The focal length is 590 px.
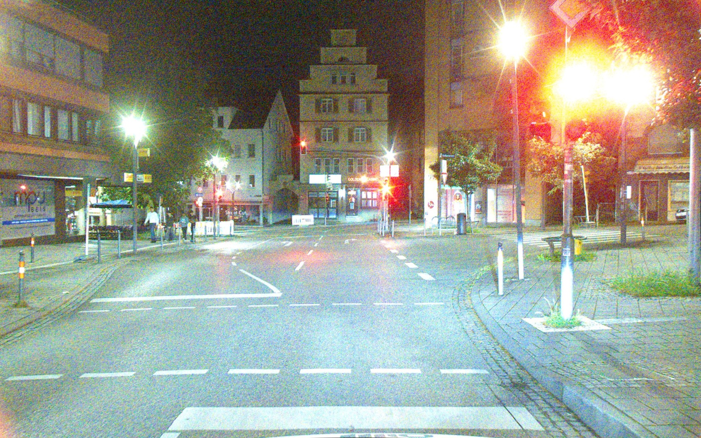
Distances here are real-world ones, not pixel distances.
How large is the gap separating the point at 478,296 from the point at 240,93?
5991 cm

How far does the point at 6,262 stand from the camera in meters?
19.6

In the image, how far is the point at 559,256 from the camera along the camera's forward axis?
16.4 m

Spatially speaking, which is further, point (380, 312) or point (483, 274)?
point (483, 274)

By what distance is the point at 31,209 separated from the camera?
2532cm

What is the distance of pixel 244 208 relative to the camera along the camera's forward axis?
68.2 meters

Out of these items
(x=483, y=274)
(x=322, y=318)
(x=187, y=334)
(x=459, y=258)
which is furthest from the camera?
(x=459, y=258)

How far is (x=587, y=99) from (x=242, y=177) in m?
57.0

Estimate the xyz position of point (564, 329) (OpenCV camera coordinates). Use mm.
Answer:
(2663, 1393, 7555)

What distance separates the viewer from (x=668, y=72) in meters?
5.60

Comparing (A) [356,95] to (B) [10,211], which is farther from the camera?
(A) [356,95]

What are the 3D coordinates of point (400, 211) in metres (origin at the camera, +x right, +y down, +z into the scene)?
(5.40, -0.52, 71.96)

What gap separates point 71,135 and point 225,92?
132 ft

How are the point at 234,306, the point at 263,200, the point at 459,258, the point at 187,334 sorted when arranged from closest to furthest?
the point at 187,334, the point at 234,306, the point at 459,258, the point at 263,200

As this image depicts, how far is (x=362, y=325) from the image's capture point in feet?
26.7

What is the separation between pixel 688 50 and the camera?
5143 mm

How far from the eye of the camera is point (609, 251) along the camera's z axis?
56.0ft

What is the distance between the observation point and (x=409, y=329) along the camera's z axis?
7.86 m

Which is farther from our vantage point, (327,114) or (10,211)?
(327,114)

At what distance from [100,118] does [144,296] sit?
71.5 ft

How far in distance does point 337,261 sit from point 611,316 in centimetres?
1131

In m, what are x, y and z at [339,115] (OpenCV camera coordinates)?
(-1.76, -10.14, 63.03)

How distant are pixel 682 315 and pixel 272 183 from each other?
189 feet
